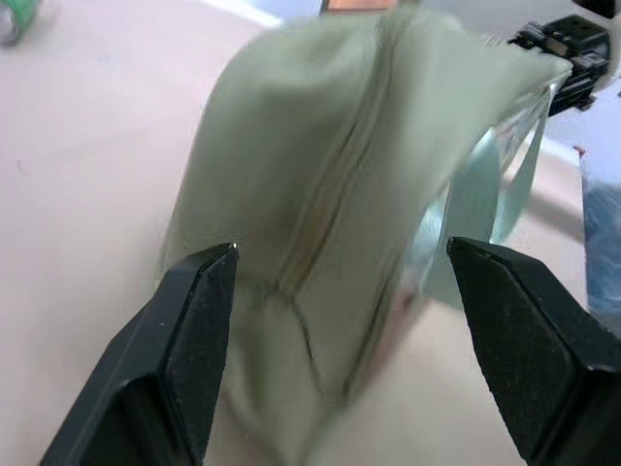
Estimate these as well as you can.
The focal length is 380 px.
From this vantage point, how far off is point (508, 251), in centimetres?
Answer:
8.5 centimetres
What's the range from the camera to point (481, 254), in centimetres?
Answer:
8.9 centimetres
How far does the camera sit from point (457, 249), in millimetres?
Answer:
98 millimetres
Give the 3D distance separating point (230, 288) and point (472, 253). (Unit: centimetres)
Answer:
5.9 centimetres
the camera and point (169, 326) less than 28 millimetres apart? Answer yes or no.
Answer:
no
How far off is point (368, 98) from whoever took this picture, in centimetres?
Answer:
10.5 centimetres
